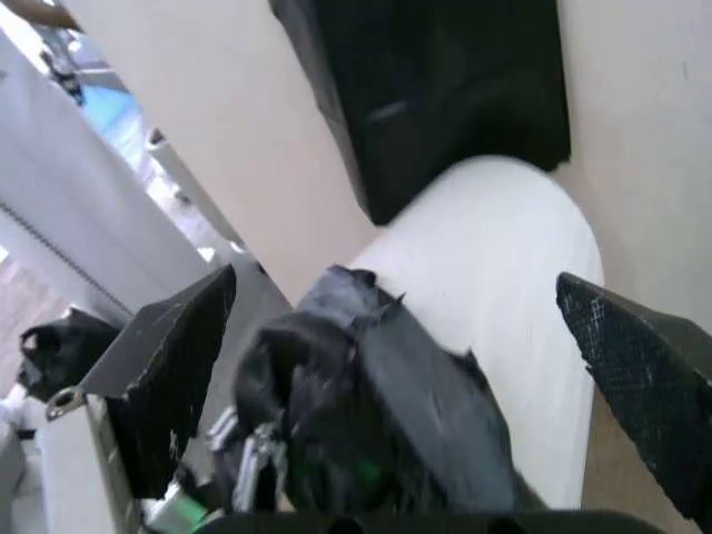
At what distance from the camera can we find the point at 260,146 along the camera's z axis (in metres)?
0.56

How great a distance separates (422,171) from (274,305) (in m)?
0.89

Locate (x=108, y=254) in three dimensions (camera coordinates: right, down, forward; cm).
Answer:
(-73.0, -3.1, 108.4)

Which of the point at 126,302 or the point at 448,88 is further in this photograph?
the point at 126,302

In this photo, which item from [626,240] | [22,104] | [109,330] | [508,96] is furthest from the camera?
[109,330]

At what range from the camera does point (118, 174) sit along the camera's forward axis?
43.58 inches

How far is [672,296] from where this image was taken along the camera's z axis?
1.563ft

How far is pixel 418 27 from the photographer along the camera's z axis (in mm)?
323

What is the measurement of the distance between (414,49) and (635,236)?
33.8 cm

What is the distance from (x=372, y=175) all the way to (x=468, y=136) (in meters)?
0.12

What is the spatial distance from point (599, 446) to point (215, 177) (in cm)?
75.8

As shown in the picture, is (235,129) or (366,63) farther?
(235,129)

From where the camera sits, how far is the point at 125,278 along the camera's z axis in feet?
3.67

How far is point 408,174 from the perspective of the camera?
42.6 cm

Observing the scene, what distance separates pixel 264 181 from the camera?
0.62m

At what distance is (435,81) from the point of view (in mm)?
352

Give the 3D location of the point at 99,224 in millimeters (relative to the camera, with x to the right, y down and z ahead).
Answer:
(-745, -97, 1067)
